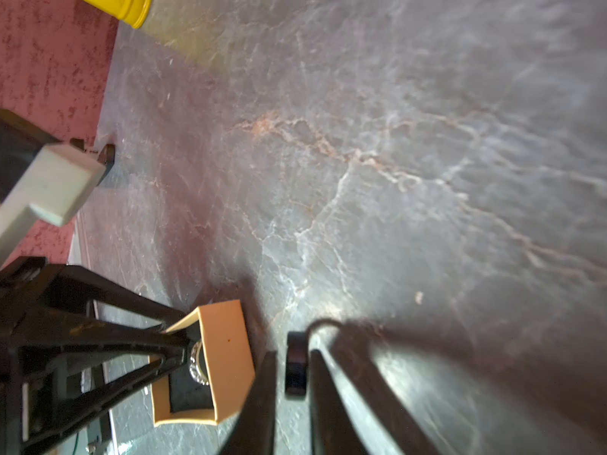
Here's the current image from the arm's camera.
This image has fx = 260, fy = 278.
How far must I translate sideways so my jaws align with the tan box at <228, 357>? Roughly is fine. -> 3 centimeters left
Tell me the along-axis distance from the gripper's tips to the tan box at <228, 357>. Roughly is fine. -> 2 centimeters
